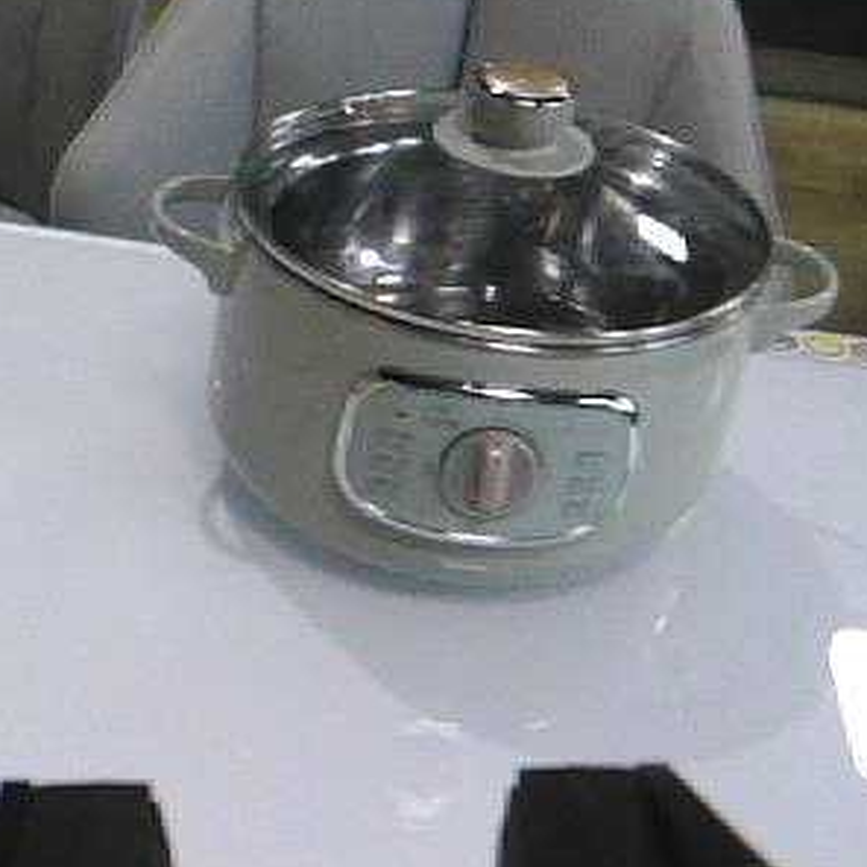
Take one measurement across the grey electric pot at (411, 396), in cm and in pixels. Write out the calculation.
Real span: about 24.9 cm
Opposite edges: (239, 166), (707, 484)
Span in the image = sqrt((707 - 239)^2 + (484 - 166)^2) = 566 px
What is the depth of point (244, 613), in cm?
62.5
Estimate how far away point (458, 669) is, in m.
0.609
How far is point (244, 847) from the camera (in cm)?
52.1
